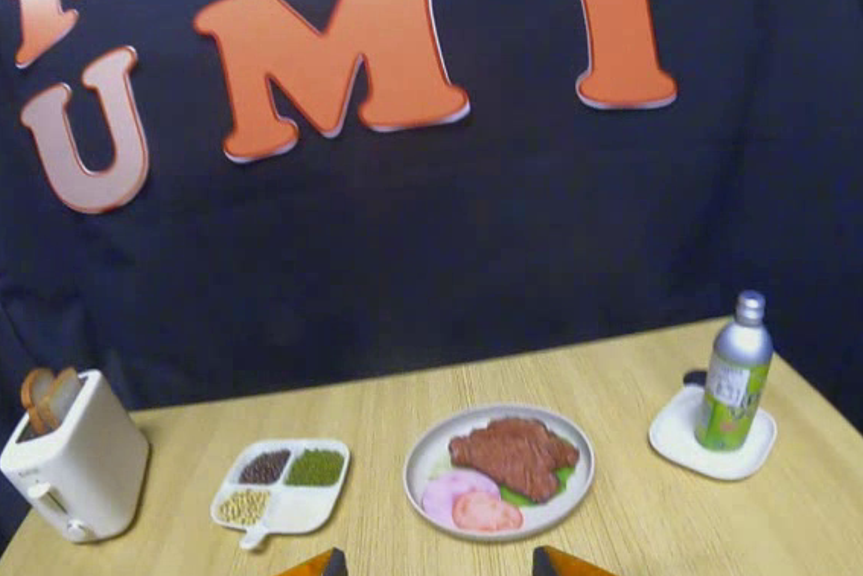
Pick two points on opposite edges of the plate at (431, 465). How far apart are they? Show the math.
True size ≈ 20.6 cm
Edges: (404, 472), (592, 472)
Size in the image = 592 - 404 = 188 px
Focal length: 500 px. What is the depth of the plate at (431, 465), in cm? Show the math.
Depth = focal length * true size / size in the image = 500 * 20.6 / 188 = 54.8 cm
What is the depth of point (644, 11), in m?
0.486
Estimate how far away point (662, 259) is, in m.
0.720
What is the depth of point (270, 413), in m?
0.741
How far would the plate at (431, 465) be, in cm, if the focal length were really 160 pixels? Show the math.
Depth = focal length * true size / size in the image = 160 * 20.6 / 188 = 17.5 cm
